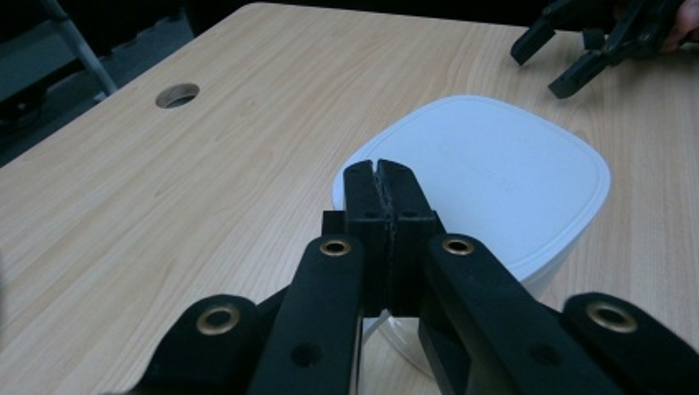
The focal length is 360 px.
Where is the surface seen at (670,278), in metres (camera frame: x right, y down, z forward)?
(0.188, 0.048, 0.209)

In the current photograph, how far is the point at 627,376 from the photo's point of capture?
49mm

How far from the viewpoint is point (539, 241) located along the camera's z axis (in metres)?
0.11

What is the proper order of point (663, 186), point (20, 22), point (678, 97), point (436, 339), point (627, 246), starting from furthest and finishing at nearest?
point (20, 22), point (678, 97), point (663, 186), point (627, 246), point (436, 339)

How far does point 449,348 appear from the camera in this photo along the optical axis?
0.07 metres

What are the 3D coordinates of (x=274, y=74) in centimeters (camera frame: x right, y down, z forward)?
(-8.6, -14.0, 40.7)

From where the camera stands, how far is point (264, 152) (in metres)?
0.32

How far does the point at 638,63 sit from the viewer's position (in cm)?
35.5

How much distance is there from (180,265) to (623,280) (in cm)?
28.5

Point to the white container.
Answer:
[495, 176]

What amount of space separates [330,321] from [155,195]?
292 mm

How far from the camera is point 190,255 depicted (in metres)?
0.26

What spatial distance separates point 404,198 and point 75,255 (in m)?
0.28

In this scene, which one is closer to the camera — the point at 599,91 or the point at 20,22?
the point at 599,91

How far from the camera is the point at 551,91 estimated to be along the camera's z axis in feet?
1.10

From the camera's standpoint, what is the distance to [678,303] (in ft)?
0.65

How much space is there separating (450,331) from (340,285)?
2.8cm

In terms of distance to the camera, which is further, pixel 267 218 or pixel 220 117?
pixel 220 117
